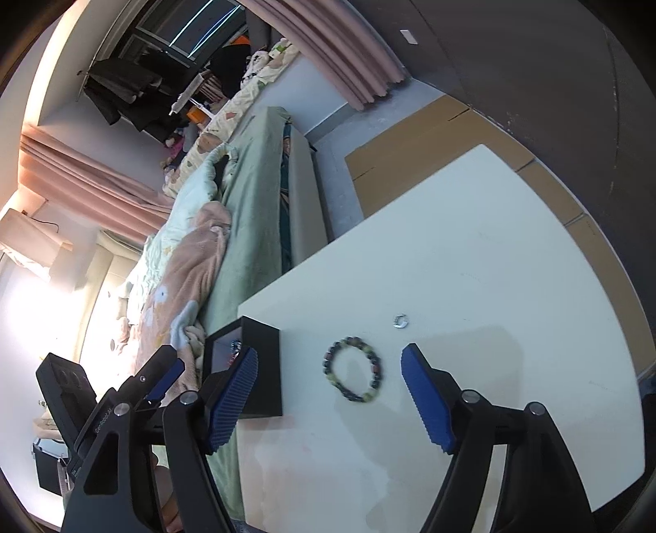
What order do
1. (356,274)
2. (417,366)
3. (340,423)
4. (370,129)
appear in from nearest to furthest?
1. (417,366)
2. (340,423)
3. (356,274)
4. (370,129)

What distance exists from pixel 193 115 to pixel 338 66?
106.6 centimetres

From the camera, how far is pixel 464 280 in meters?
0.194

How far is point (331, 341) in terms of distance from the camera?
0.876ft

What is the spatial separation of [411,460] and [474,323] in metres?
0.124

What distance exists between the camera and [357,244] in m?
0.297

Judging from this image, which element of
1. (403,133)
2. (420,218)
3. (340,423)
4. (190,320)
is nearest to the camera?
(340,423)

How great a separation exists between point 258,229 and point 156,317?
363 millimetres

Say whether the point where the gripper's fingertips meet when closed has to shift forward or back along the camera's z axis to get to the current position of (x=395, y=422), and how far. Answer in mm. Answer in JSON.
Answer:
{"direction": "forward", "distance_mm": 56}

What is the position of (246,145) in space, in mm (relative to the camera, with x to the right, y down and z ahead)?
(-376, -626, 997)

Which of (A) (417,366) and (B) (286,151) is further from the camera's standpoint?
(B) (286,151)

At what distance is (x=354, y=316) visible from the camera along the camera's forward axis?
0.260 m

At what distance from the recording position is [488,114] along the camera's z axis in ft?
2.252

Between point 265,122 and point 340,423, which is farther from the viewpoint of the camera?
point 265,122

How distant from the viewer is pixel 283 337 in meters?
0.320

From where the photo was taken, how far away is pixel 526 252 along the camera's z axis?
6.26 inches

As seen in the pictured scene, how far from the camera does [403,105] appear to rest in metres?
1.125

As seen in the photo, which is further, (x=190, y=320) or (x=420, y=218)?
(x=190, y=320)

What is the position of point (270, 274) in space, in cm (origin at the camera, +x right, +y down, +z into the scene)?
(-13.0, -1.4, 56.0)

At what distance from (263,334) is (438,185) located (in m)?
0.272

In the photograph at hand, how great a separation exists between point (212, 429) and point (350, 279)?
9.13 inches

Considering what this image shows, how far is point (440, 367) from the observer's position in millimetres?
181

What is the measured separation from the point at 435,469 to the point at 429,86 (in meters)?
1.643

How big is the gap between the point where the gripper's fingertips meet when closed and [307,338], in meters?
0.168

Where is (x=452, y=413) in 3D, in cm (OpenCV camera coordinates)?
(4.2, 4.4, 6.9)

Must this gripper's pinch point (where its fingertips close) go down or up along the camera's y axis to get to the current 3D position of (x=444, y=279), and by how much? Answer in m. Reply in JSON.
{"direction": "up", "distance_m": 0.038}

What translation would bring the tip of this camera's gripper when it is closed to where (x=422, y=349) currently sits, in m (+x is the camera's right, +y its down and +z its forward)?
(0.079, 0.022, 0.069)
